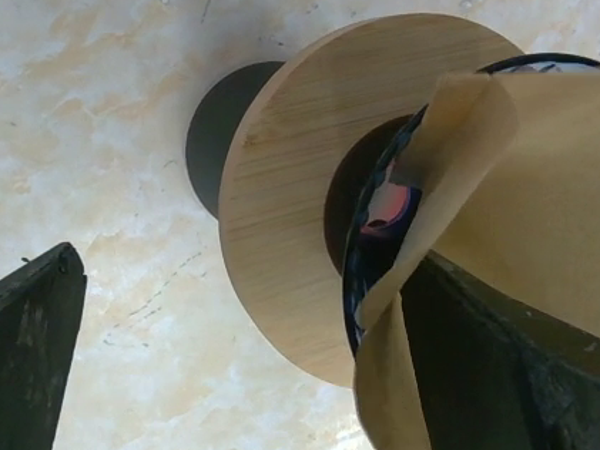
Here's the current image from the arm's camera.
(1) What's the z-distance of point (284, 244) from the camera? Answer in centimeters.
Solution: 18.3 centimeters
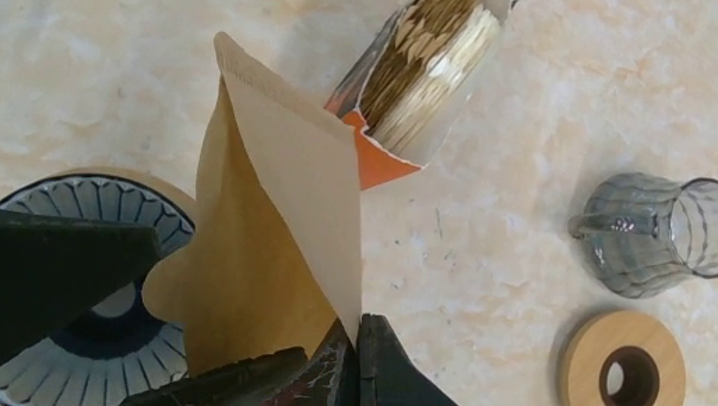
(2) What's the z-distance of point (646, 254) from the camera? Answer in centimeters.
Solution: 45.7 centimeters
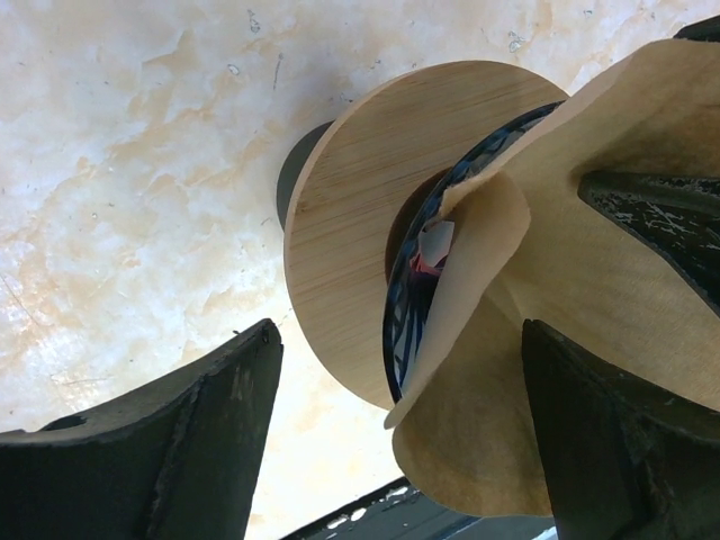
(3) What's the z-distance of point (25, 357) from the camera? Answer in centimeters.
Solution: 26.6 centimeters
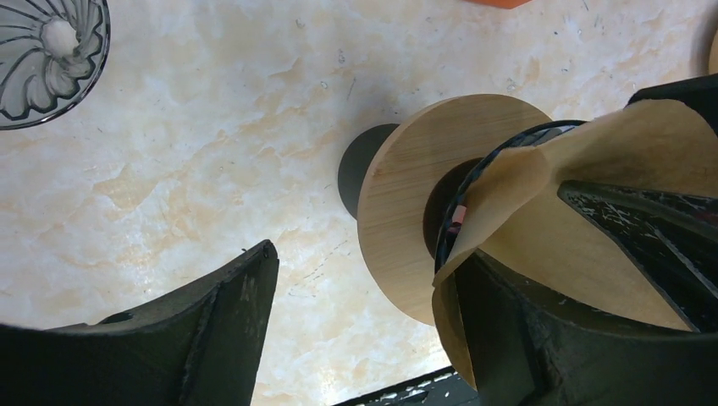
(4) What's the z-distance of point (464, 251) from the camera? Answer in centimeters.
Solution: 11.1 centimeters
